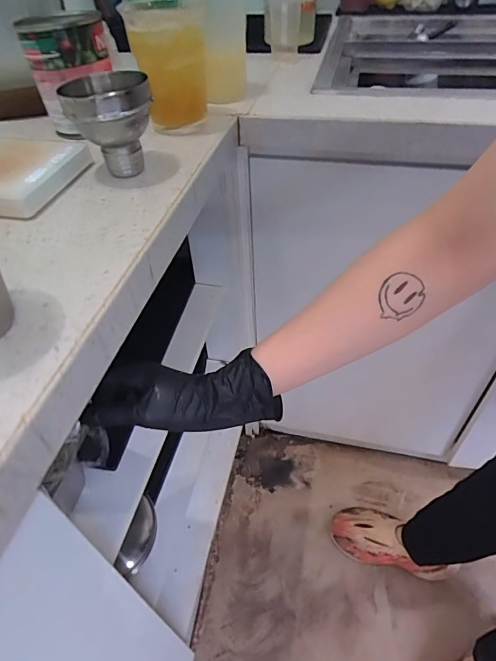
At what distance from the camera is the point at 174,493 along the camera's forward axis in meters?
0.742

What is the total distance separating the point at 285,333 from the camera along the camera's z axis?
350mm

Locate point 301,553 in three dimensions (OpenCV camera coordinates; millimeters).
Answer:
(116, 481, 910)

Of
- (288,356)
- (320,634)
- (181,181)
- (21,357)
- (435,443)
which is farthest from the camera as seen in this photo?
(435,443)

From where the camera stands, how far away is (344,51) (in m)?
0.714

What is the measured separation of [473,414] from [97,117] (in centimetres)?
83.4

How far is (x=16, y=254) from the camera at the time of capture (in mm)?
343

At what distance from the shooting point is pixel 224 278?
741 mm

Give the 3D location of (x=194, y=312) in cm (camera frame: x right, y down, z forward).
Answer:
(-9.7, -3.3, 77.2)

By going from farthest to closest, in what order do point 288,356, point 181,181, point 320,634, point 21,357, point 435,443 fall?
point 435,443
point 320,634
point 181,181
point 288,356
point 21,357

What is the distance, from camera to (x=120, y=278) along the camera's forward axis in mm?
317

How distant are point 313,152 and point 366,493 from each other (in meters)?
0.781

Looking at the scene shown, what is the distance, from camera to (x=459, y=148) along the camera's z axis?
0.506m

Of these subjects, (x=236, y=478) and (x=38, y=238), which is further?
(x=236, y=478)

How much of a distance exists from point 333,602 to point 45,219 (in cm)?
87.1

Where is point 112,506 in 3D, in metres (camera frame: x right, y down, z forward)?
(-0.161, 0.209, 0.498)

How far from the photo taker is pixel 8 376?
0.256 m

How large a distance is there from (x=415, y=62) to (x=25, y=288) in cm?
77.0

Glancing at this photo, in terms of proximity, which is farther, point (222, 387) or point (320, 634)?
point (320, 634)

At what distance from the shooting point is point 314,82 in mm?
596

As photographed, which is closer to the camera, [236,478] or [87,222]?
[87,222]

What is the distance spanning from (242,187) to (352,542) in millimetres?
737

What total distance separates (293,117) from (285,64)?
21.4 cm
